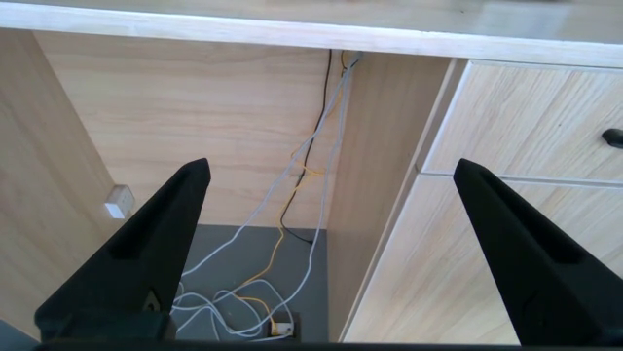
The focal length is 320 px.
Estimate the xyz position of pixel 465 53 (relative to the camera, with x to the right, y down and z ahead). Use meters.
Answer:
(0.130, -0.110, 0.265)

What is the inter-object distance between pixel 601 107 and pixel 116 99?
94.8 centimetres

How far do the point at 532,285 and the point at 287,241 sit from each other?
1.107 m

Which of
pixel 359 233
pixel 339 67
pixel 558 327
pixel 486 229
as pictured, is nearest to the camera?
pixel 558 327

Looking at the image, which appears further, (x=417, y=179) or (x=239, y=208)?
(x=239, y=208)

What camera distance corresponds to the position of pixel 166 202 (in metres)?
0.103

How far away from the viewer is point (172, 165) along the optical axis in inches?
39.70

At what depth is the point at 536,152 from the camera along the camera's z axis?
35.5 cm

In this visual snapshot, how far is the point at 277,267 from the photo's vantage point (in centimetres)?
111.7

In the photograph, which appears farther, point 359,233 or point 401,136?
point 359,233

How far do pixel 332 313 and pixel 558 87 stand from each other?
83.2 cm

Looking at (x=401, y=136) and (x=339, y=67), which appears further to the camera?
(x=339, y=67)

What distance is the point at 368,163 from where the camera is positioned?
1.882ft

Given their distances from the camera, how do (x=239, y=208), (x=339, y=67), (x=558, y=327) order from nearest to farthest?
(x=558, y=327)
(x=339, y=67)
(x=239, y=208)

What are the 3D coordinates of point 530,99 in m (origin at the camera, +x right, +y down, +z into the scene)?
(0.207, -0.081, 0.300)

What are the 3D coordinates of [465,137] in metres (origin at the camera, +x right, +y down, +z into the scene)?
(0.165, -0.051, 0.338)

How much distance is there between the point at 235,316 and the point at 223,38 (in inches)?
36.92

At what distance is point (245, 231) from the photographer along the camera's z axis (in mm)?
1189

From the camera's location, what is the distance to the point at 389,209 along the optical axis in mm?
437

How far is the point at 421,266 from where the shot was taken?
0.503 meters

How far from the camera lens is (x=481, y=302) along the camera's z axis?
23.59 inches

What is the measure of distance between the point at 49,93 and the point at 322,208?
0.811 m

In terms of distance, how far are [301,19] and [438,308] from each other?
1.860 ft
